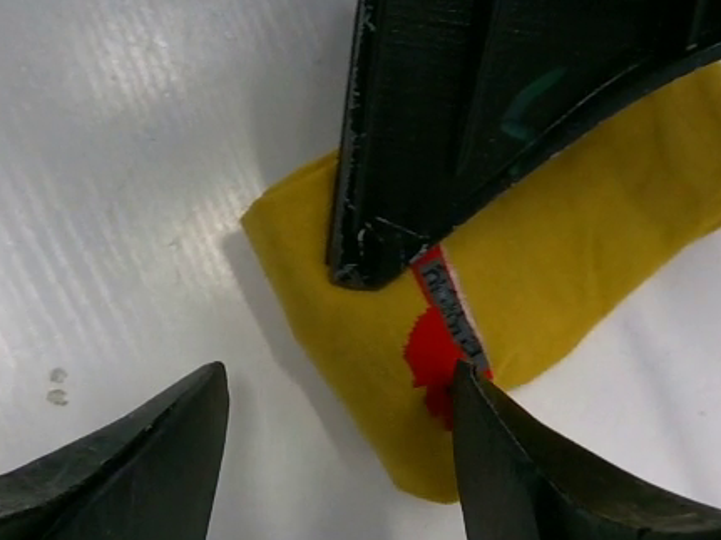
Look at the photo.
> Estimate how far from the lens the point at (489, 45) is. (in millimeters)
It's 127 mm away.
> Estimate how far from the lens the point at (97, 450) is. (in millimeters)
It's 94 mm away.
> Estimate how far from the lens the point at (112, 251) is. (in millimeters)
It's 165 mm away.
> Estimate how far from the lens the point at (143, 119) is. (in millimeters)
It's 172 mm away.
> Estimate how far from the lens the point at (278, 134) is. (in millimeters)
It's 183 mm away.
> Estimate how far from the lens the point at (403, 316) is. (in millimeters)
It's 152 mm away.
